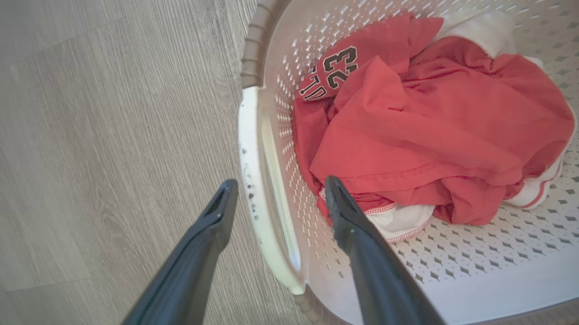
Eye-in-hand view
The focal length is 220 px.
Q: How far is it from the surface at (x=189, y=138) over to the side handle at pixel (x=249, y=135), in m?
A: 0.192m
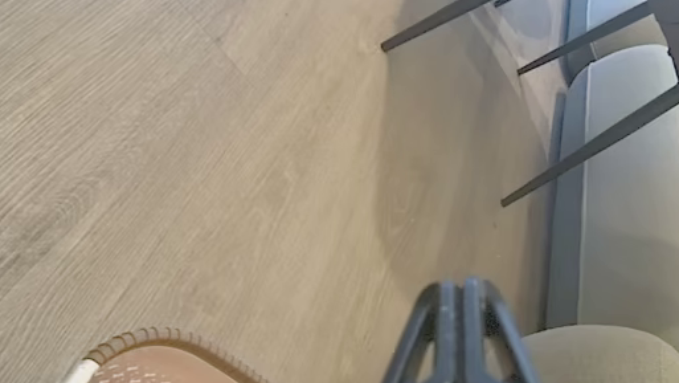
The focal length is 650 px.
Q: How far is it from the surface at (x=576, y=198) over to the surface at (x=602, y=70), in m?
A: 0.502m
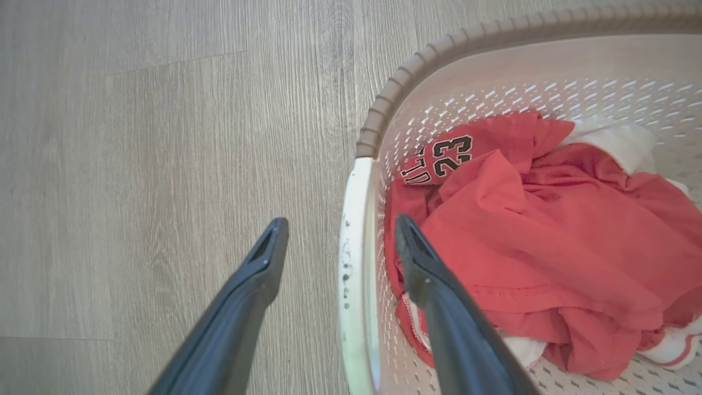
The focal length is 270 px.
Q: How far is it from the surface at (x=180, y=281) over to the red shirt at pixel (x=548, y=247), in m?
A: 0.340m
